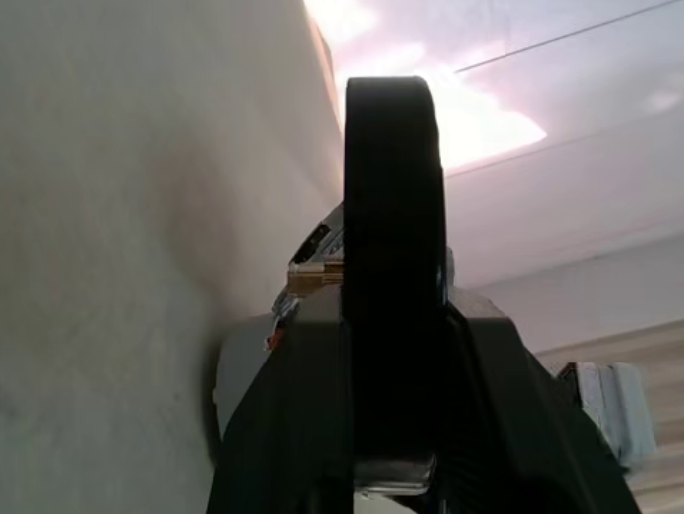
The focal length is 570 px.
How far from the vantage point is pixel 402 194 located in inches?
3.41

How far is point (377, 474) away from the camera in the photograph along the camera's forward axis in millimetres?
90

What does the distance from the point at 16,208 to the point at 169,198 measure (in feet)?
0.314

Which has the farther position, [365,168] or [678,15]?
[678,15]

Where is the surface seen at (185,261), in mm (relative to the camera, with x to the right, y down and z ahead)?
(-69, 2, 245)

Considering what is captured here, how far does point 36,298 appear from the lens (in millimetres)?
151

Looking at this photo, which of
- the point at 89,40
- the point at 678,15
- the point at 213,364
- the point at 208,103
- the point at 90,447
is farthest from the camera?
the point at 678,15

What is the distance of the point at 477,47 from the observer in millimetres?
930

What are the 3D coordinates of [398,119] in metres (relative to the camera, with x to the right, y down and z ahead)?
(0.009, -0.023, 0.093)

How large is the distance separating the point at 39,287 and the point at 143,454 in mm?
65

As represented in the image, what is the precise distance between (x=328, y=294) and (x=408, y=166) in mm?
24

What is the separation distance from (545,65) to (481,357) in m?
1.023

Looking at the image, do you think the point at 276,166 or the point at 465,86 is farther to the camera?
the point at 465,86

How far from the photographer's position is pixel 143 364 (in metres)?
0.194

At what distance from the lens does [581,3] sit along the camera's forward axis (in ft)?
2.881

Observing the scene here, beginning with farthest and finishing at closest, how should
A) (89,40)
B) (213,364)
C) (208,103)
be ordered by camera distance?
(208,103), (213,364), (89,40)

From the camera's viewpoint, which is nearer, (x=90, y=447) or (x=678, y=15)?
(x=90, y=447)

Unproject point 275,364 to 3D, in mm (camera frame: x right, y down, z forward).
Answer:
(-9, 14, 72)

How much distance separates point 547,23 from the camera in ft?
2.963

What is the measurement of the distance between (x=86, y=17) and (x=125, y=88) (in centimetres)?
2.9

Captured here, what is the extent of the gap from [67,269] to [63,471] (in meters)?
0.058

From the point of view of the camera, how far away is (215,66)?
34.2 cm

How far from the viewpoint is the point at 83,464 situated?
152mm
